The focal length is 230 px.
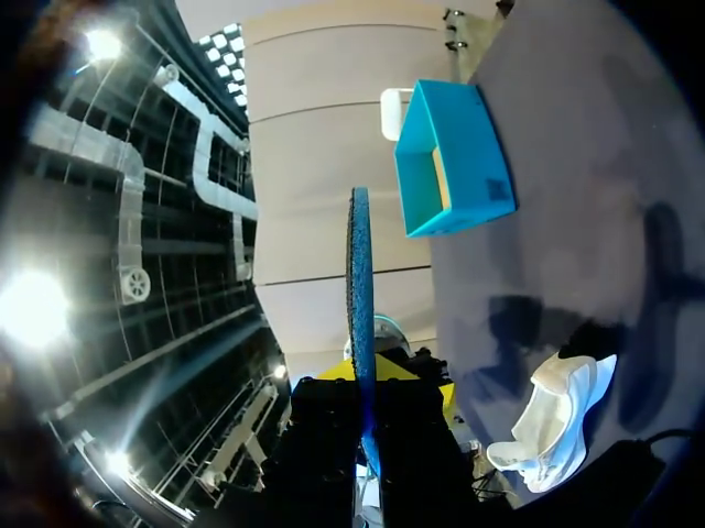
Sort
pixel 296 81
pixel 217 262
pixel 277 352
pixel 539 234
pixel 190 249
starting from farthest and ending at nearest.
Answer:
pixel 277 352 > pixel 217 262 > pixel 190 249 > pixel 296 81 > pixel 539 234

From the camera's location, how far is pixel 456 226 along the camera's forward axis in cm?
51.4

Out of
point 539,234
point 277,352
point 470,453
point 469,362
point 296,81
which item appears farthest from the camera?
point 277,352

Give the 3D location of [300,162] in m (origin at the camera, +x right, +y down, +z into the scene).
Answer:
(-0.558, -0.890, 1.700)

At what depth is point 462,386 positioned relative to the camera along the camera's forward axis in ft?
2.253

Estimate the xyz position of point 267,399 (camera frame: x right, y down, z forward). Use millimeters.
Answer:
(-2921, 3743, 5490)

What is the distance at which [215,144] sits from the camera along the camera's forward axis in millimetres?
3891

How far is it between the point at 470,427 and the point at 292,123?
2.213m

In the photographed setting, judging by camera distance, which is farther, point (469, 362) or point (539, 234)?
point (469, 362)

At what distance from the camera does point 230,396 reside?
4.208 meters

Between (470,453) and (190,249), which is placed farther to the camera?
(190,249)

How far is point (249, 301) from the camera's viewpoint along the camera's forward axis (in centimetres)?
564.0

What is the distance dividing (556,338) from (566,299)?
0.228 feet

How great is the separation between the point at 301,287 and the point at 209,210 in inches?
165.05

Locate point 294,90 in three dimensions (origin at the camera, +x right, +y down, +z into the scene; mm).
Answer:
(-600, -1469, 1401)

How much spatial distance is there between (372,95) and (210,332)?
200.53 inches

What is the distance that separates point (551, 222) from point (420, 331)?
1800 mm

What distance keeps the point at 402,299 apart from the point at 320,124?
1572 mm

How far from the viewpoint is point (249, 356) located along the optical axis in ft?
17.320

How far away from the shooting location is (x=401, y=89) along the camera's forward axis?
4.248 feet

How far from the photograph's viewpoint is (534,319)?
33.2 cm

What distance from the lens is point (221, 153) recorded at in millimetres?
4228

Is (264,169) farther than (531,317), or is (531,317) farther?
(264,169)
